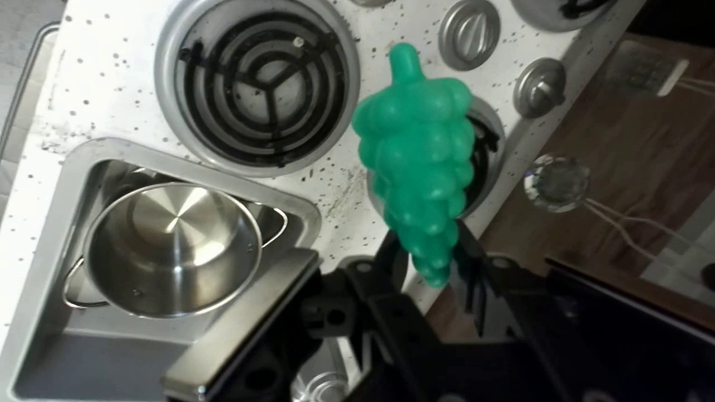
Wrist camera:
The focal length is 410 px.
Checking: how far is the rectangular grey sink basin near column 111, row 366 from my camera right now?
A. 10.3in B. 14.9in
B.
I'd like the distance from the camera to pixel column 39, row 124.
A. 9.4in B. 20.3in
A.
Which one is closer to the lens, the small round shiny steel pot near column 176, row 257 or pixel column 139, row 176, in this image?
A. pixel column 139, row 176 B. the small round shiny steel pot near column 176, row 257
A.
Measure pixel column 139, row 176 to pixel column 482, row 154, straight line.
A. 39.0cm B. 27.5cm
B.
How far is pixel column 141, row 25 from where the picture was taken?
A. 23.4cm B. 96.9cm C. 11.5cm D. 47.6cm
A.
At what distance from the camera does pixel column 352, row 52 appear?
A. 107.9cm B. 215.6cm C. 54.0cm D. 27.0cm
D.
